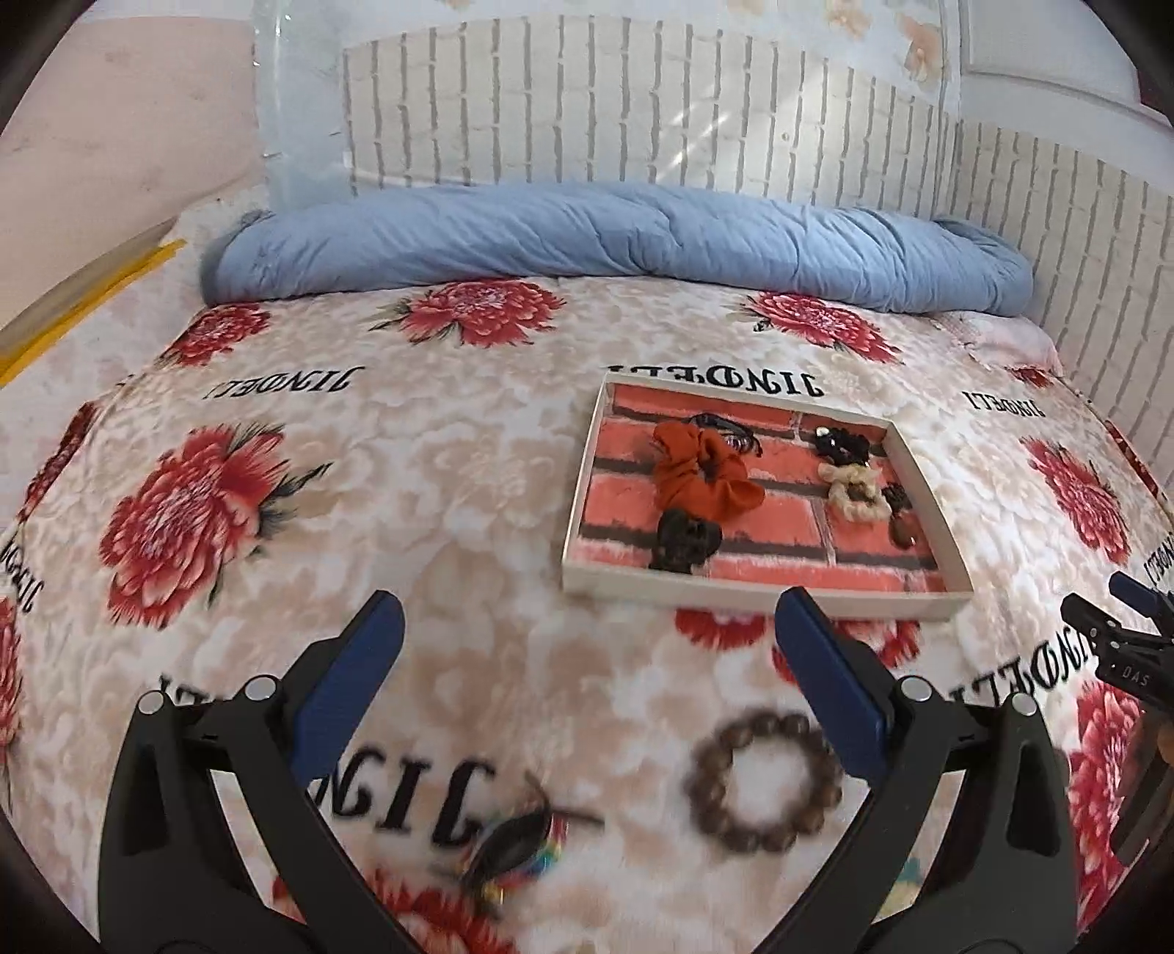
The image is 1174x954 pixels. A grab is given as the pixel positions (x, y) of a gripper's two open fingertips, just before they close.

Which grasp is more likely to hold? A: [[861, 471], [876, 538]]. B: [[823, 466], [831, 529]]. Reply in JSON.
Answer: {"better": "A", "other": "slips"}

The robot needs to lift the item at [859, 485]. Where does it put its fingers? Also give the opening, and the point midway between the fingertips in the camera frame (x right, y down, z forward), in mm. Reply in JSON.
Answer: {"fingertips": [[831, 514], [907, 520]], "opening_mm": 90, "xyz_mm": [258, 45, 352]}

